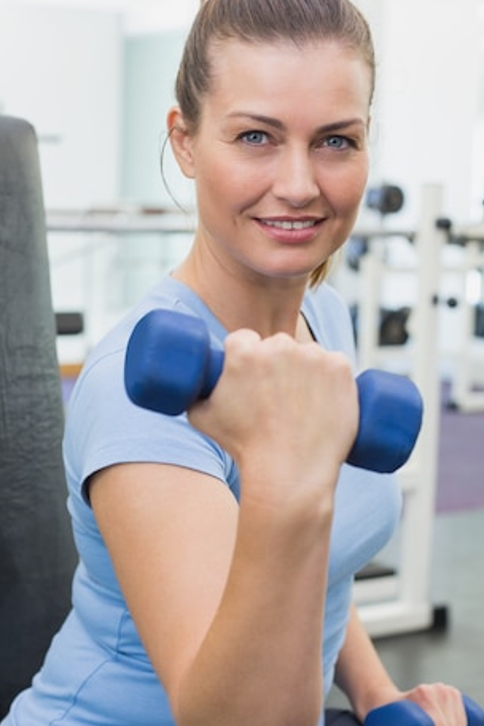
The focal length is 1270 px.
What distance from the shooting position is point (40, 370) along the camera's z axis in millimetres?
1152

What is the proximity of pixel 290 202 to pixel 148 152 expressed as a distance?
891cm

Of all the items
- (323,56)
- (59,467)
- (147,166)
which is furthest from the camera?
(147,166)

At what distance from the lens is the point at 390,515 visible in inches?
42.5

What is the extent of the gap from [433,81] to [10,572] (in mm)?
6609

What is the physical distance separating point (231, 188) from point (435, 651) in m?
2.29

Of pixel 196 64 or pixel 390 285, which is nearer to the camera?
pixel 196 64

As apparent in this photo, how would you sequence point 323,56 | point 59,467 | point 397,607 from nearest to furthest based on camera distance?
point 323,56, point 59,467, point 397,607

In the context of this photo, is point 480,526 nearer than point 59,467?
No

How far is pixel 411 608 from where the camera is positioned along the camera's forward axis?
3210mm

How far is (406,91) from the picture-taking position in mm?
7477

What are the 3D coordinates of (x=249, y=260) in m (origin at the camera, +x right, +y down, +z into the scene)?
(0.01, -0.08, 0.99)

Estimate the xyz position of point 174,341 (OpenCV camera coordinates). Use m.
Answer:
(-0.03, -0.01, 0.62)

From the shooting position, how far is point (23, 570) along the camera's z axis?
1.10 meters

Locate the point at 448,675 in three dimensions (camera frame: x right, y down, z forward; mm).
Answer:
(464, 704, 2874)

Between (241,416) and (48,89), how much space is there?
8841mm

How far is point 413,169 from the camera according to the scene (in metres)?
7.45

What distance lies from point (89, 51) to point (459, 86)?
130 inches

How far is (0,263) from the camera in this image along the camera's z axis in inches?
44.1

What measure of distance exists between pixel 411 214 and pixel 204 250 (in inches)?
274

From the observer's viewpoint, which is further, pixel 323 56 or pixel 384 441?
pixel 323 56

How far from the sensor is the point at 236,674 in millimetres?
687

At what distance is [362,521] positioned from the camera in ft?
3.41
